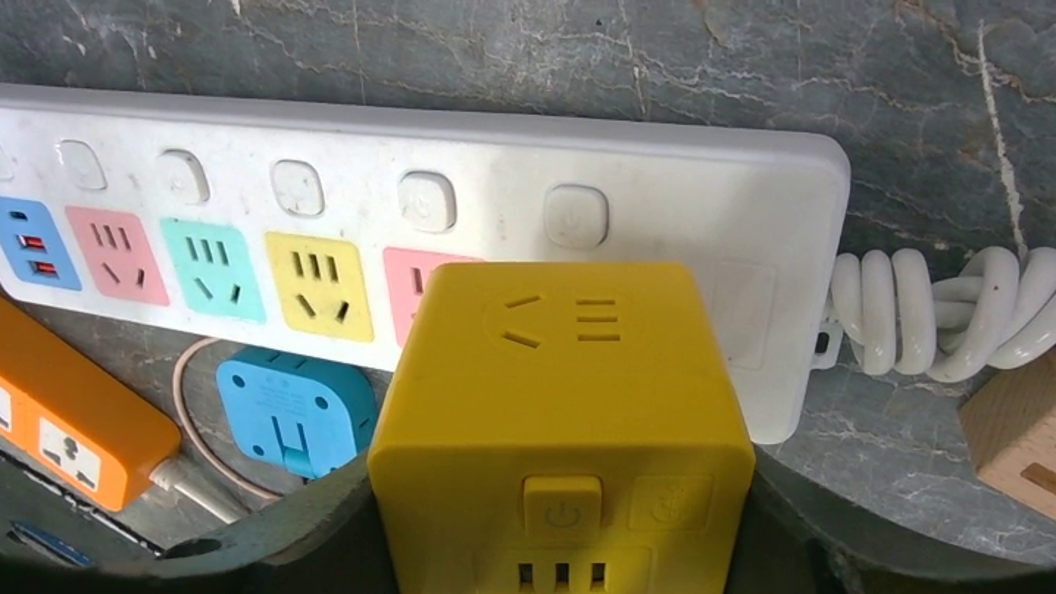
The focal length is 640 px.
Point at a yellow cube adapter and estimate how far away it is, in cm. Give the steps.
Pixel: (559, 459)
Endpoints: (368, 460), (753, 460)
Apparent size = 753 − 368 = 385 px
Actual size ≈ 5.8 cm
Depth = focal length × actual size ÷ apparent size = 640 × 5.8 ÷ 385 = 9.6 cm
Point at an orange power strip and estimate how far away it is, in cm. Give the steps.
Pixel: (31, 385)
Endpoints: (7, 438), (72, 348)
Apparent size = √((72 − 7)² + (438 − 348)²) = 111 px
Actual size ≈ 5.4 cm
Depth = focal length × actual size ÷ apparent size = 640 × 5.4 ÷ 111 = 31.1 cm
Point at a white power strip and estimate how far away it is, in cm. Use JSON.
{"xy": [252, 221], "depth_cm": 19.1}
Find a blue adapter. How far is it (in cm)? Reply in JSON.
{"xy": [300, 400], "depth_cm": 24.8}
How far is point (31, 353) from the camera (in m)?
0.29
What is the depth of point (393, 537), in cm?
10.4
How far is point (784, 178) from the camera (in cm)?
13.8
